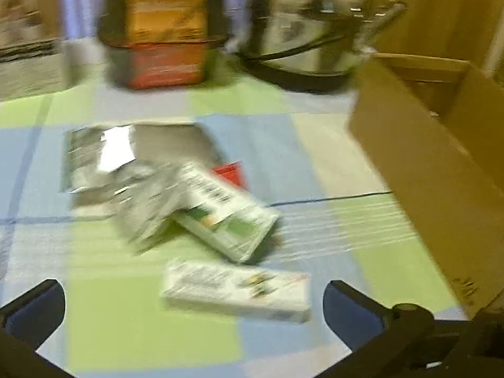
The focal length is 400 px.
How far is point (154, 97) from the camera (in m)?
0.576
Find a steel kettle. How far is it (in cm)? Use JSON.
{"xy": [309, 23], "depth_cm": 54.3}
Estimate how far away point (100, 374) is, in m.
0.291
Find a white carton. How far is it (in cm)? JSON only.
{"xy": [19, 28], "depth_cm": 48.2}
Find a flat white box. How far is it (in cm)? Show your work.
Position in the image: (237, 290)
Opposite edges: (163, 281), (308, 298)
Span in pixels = √((308 − 163)² + (298 − 281)²) = 146 px
True span ≈ 12.7 cm
Depth = focal length × true span / span in pixels = 400 × 12.7 / 146 = 34.8 cm
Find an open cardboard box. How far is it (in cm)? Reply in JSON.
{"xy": [442, 177], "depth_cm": 36.2}
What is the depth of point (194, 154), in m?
0.444
